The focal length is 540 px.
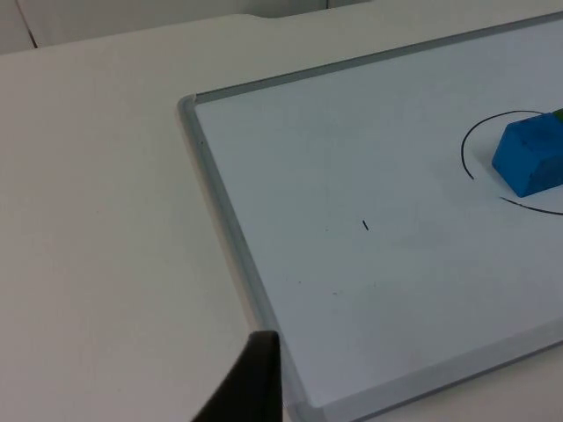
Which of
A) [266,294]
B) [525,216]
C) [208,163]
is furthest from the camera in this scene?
[208,163]

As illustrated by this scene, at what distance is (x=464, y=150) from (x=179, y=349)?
33.8 centimetres

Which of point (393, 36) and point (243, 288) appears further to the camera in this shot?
point (393, 36)

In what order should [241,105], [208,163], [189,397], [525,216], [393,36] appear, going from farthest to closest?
[393,36], [241,105], [208,163], [525,216], [189,397]

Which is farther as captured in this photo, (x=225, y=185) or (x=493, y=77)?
(x=493, y=77)

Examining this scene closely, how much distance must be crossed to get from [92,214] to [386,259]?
0.269m

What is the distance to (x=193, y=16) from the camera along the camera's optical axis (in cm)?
72.7

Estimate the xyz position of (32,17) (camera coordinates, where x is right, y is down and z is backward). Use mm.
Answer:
(-305, -246, -658)

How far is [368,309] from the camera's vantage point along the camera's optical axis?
42.9cm

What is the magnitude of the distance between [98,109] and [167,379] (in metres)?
0.335

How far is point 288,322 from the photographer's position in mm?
422

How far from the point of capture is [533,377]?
39.3cm

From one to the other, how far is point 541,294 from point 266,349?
0.392m

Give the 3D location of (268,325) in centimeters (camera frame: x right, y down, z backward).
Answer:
(-1.3, 8.2, -42.1)

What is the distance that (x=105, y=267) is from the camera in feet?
1.507

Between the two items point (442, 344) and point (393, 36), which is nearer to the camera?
point (442, 344)

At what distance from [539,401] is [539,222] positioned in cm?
16.8

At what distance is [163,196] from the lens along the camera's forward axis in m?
0.512

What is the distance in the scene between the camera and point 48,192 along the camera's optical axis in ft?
1.697

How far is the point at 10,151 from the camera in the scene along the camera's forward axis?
554mm

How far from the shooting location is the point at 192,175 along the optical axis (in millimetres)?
530

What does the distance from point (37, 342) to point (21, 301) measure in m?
0.043

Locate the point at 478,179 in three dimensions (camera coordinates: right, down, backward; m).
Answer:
(0.185, -0.039, -0.519)
